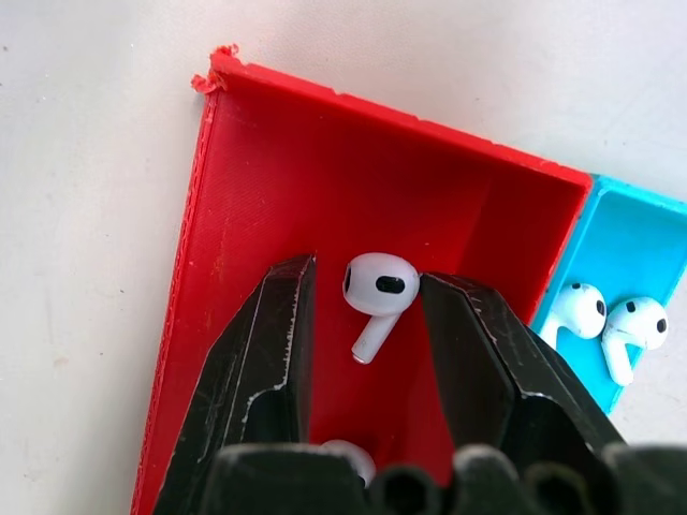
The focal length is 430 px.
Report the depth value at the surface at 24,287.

4.0 inches

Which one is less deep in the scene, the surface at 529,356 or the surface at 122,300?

the surface at 529,356

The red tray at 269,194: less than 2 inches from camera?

no

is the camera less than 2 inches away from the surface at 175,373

no

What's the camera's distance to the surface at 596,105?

4.5 inches

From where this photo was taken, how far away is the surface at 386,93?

4.0 inches

